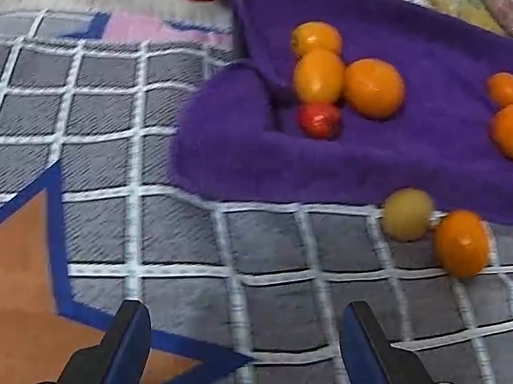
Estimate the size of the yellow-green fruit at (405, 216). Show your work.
Actual size ≈ 2.7 cm
Opposite edges: (401, 240), (411, 189)
Size in the image = sqrt((411 - 401)^2 + (240 - 189)^2) = 52 px
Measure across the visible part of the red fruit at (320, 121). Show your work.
Actual size ≈ 2.4 cm
Opposite edges: (297, 121), (340, 121)
Size in the image = 340 - 297 = 43 px
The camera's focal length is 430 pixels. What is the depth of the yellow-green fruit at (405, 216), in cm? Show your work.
Depth = focal length * actual size / size in the image = 430 * 2.7 / 52 = 22.3 cm
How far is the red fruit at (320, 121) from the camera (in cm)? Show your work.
Depth = focal length * actual size / size in the image = 430 * 2.4 / 43 = 24.0 cm
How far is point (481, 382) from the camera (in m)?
0.176
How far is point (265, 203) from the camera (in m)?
0.214
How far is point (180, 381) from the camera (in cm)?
15.0
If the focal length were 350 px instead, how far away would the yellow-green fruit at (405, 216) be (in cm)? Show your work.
Depth = focal length * actual size / size in the image = 350 * 2.7 / 52 = 18.2 cm
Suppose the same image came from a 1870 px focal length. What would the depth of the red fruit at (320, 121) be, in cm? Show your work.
Depth = focal length * actual size / size in the image = 1870 * 2.4 / 43 = 104.4 cm
